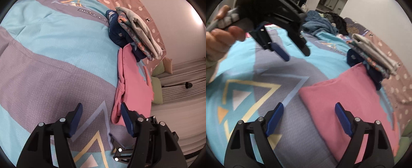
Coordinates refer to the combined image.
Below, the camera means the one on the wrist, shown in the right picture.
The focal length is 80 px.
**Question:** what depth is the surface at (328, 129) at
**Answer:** 8.5 cm

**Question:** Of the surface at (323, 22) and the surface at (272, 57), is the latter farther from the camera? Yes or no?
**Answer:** no

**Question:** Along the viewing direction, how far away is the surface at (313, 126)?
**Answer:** 9.1 cm

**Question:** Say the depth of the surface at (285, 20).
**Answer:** 7.2 cm

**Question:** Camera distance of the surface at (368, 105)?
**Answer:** 13.9 cm

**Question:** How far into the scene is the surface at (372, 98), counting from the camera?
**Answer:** 16.4 cm

